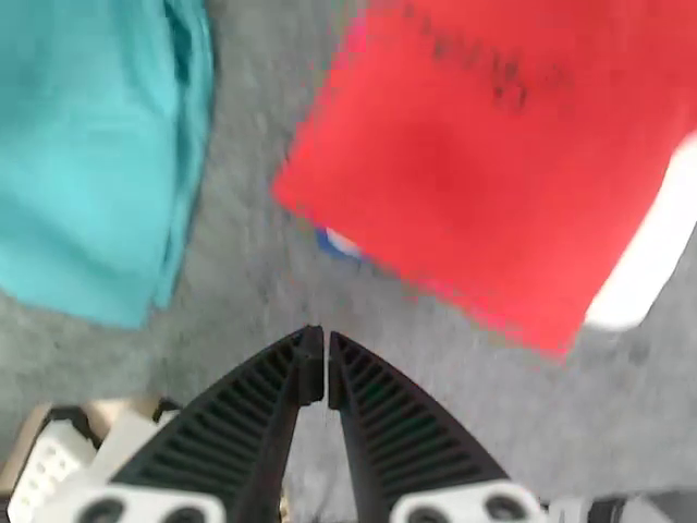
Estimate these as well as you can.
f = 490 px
If I drew a straight line from the spot at pixel 480,389 to the spot at pixel 623,355, how long would it be (inches)? A rough figure will do. -> 3 inches
Would you say the spot at pixel 291,168 sits under 10 inches away from the camera? -> yes
The spot at pixel 543,69 and the spot at pixel 623,355: which one is nearer to the camera? -> the spot at pixel 543,69
is the red shirt at 490,165 closer than 10 inches to the camera -> yes
Depth to the spot at pixel 668,254, please. Use inches. A rough figure will do. -> 8 inches
How far away does the spot at pixel 518,328 sit from the point where this was shot (inches)? A rough figure will do. -> 8 inches
What's the distance from my viewpoint to the spot at pixel 480,389 (inches)? A rough figure will do. -> 11 inches
